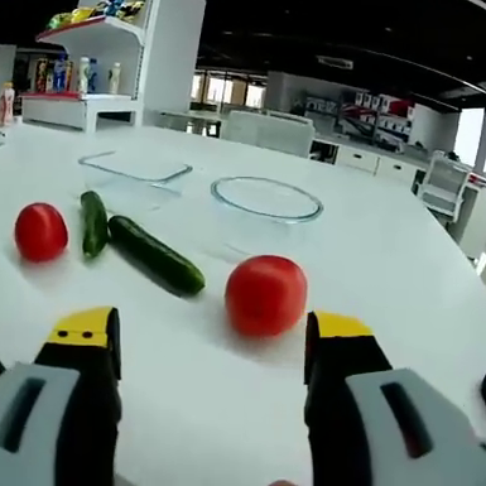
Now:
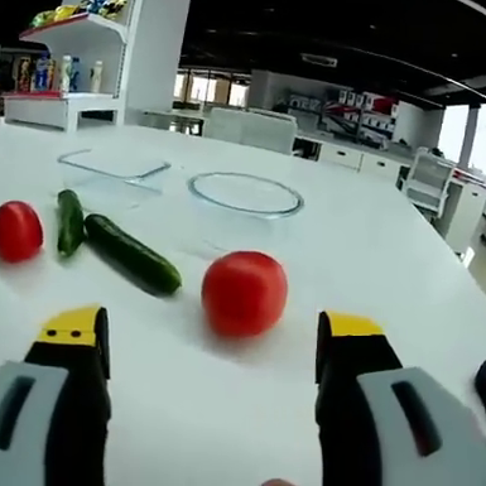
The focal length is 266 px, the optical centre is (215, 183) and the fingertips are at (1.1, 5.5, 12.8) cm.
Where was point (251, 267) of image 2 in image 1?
[273, 271]
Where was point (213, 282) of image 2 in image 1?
[237, 284]
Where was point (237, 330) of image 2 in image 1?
[258, 330]
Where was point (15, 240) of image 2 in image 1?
[40, 241]
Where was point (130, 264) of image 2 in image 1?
[155, 266]
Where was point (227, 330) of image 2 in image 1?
[249, 330]
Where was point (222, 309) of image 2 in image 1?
[244, 311]
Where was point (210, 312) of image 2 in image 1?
[232, 313]
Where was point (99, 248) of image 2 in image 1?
[123, 249]
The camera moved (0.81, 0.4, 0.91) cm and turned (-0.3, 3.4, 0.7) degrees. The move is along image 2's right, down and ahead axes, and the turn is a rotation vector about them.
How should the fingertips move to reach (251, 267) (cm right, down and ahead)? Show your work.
In image 1: (273, 271)
Lens distortion: small
Without the rotation = (273, 271) rotated by (0.3, -3.4, -0.7) degrees = (258, 268)
Parallax in x = 258 − 251 = 7 px, too small to triangulate
Estimated depth ≈ 19.5 cm
Right of the camera ≈ 2.8 cm
Down from the camera ≈ 6.4 cm
Offset = (right, down, depth) − fingertips = (2.8, 6.4, 19.5) − (1.1, 5.5, 12.8) = (1.7, 0.9, 6.7) cm
Between the fingers? no
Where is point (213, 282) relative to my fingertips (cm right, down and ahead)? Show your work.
In image 1: (237, 284)
Lens distortion: small
Without the rotation = (237, 284) rotated by (0.3, -3.4, -0.7) degrees = (222, 282)
Parallax in x = 222 − 213 = 9 px, too small to triangulate
Estimated depth ≈ 19.8 cm
Right of the camera ≈ -0.1 cm
Down from the camera ≈ 7.7 cm
Offset = (right, down, depth) − fingertips = (-0.1, 7.7, 19.8) − (1.1, 5.5, 12.8) = (-1.2, 2.2, 7.0) cm
Between the fingers? no
